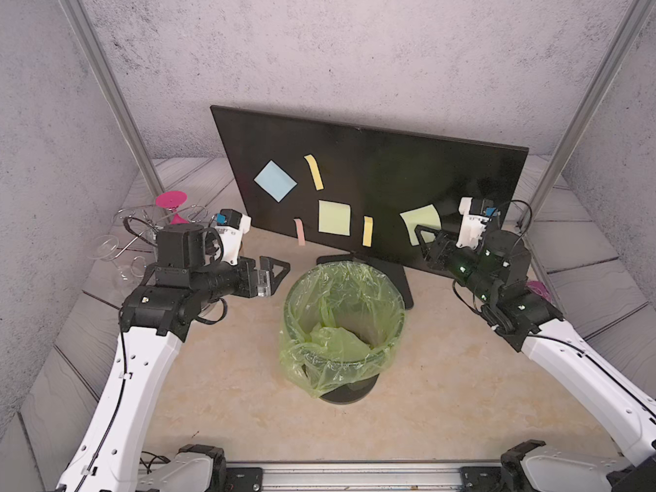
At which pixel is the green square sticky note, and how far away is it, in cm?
(334, 217), 82.9 cm
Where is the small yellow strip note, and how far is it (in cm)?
(368, 221), 82.2 cm
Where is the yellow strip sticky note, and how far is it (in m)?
(318, 182), 0.772 m
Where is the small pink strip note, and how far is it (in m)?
(301, 234), 0.931 m
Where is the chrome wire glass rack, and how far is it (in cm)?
(133, 243), 80.2 cm
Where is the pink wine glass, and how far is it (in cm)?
(173, 199), 91.1 cm
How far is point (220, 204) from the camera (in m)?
1.200
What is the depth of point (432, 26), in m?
0.825
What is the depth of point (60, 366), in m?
0.744
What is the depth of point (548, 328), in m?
0.522
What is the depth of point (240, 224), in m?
0.630
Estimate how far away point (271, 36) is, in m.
0.838
